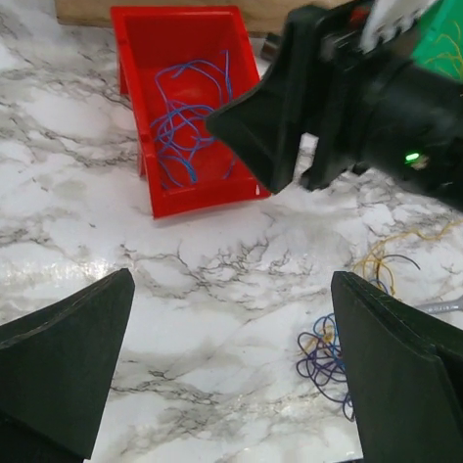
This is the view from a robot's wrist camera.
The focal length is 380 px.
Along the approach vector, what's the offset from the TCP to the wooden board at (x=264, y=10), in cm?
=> 41 cm
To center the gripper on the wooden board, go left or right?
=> right
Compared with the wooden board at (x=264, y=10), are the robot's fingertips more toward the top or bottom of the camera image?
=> bottom
